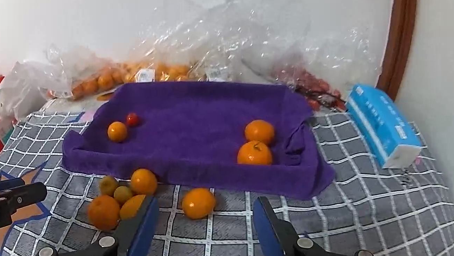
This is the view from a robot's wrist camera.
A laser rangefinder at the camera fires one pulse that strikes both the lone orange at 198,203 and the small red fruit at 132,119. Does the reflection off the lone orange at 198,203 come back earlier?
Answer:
Yes
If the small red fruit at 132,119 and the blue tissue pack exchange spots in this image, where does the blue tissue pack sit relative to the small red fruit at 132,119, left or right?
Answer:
Left
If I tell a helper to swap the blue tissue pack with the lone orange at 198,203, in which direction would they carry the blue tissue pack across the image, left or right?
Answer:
Left
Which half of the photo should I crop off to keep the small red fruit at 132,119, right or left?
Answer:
Right
